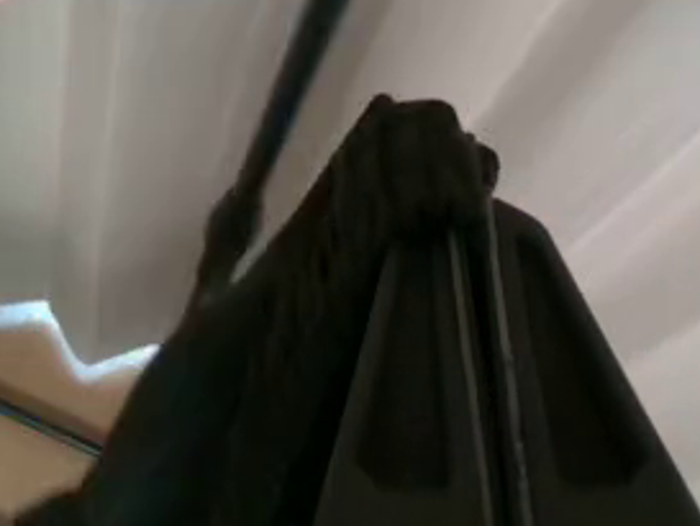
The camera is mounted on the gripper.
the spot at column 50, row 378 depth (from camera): 1287 millimetres.
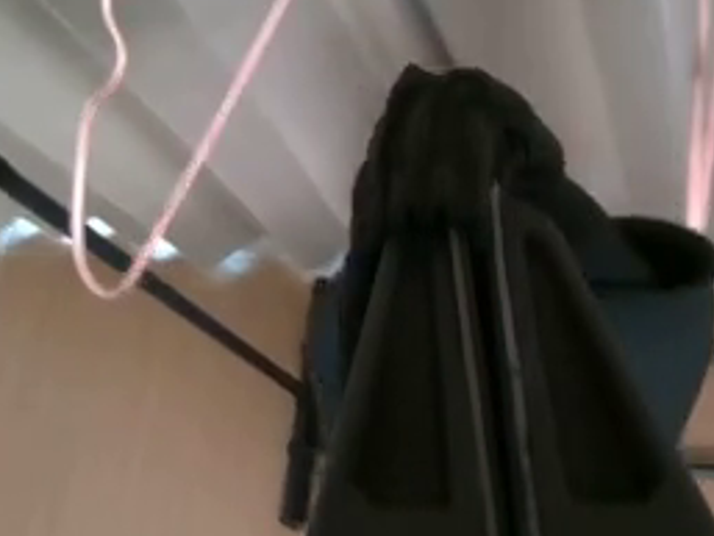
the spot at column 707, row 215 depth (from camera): 1141 millimetres.
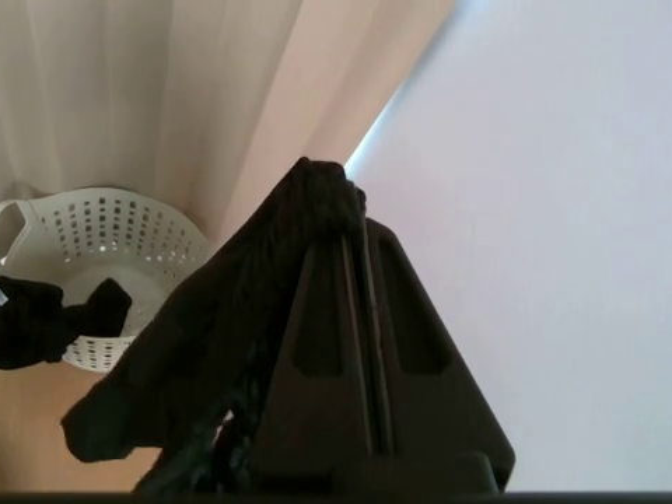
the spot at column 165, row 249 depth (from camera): 1193 millimetres.
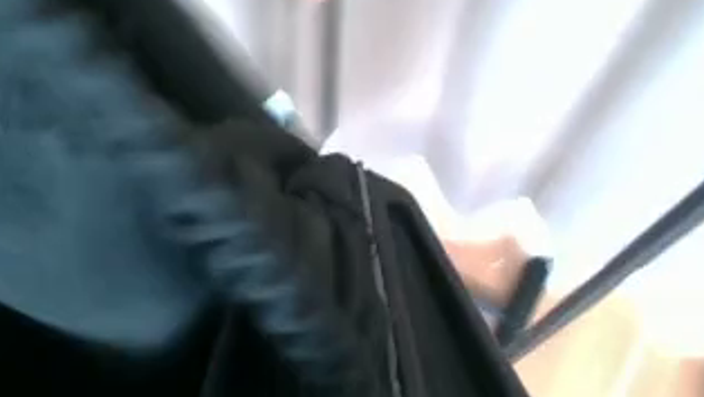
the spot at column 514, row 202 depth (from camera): 1192 millimetres.
